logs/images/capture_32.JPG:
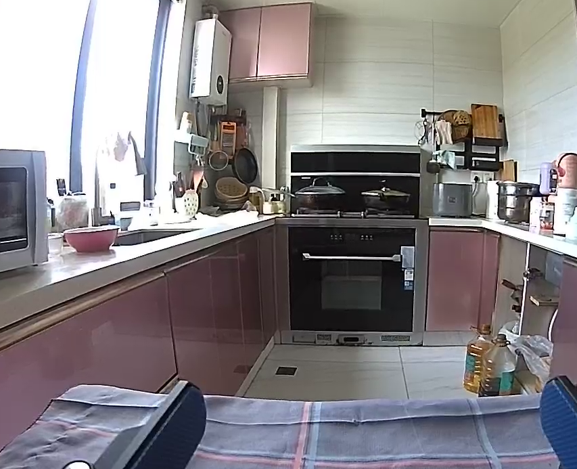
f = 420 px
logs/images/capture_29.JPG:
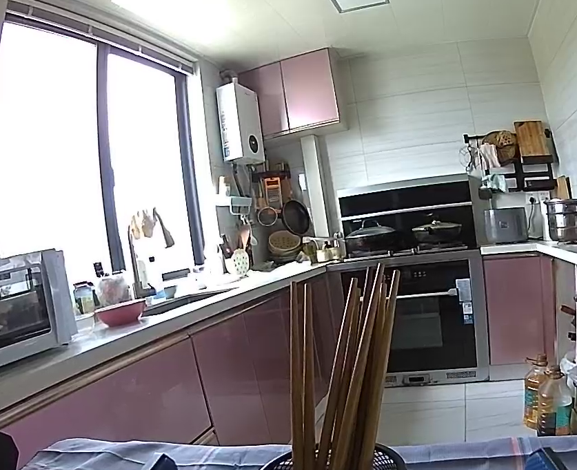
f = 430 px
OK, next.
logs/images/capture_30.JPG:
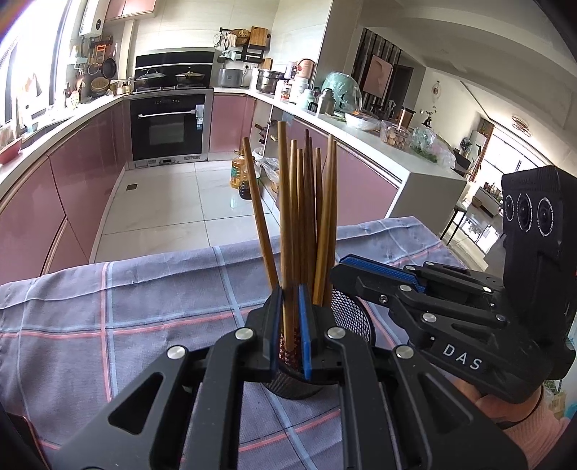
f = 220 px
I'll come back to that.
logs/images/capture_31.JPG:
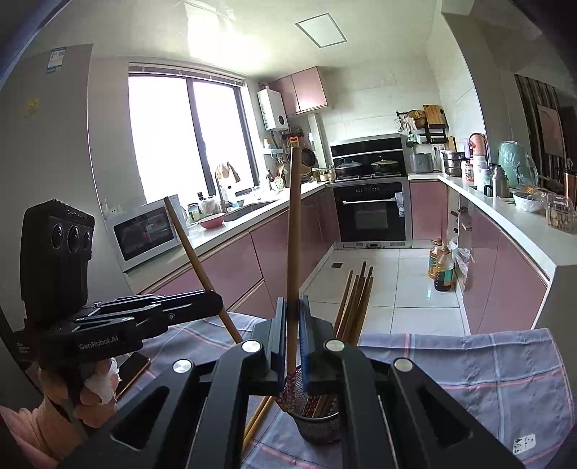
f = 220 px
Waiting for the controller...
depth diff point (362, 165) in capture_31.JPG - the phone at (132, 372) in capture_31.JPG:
1.96 m
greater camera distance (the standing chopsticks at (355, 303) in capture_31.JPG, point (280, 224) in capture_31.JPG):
Point (280, 224) in capture_31.JPG
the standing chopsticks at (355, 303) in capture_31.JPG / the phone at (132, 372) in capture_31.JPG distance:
0.50 m
